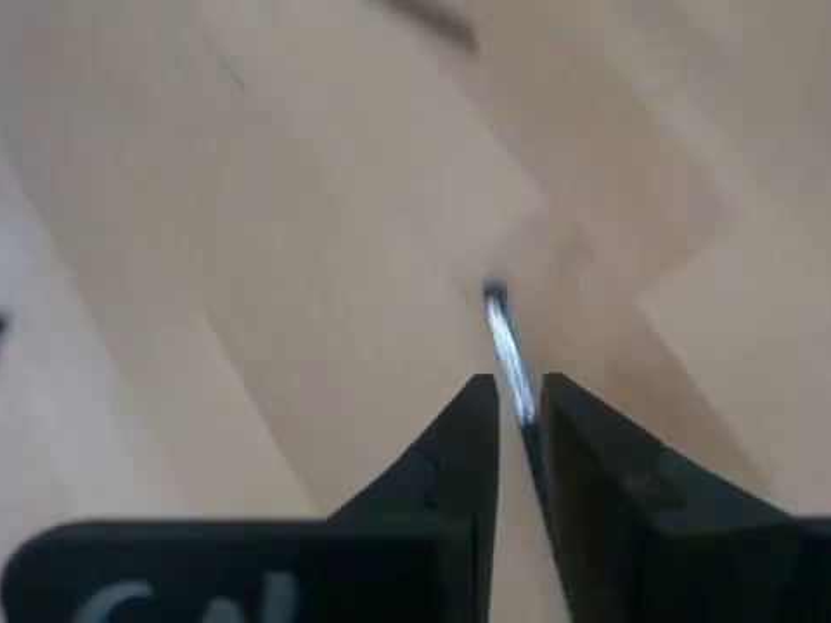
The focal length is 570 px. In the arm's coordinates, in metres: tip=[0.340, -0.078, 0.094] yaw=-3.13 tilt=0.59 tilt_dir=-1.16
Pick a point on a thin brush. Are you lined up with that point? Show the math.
Thin brush: pixel (506, 353)
Going straight down, the gripper lands at: (560, 412)
Gap right in the image ≈ -0.019 m
Gap up in the image ≈ 0.020 m
Image right, in the arm's axes = (cos(yaw), sin(yaw)) = (cos(-3.13), sin(-3.13)) = (-1.000, -0.012)
Image up, in the arm's axes = (-sin(yaw), cos(yaw)) = (0.012, -1.000)
Move = gap right · image right + gap up · image up = -0.019 · (-1.000, -0.012) + 0.020 · (0.012, -1.000) = (0.019, -0.020) m
Goal = tip + move = (0.340, -0.078) + (0.019, -0.020) = (0.359, -0.098) m
Length of the move = √(0.019² + (-0.020)²) = 0.028 m
Lined up (within 0.02 m)? 0.028 ≥ 0.02, so no
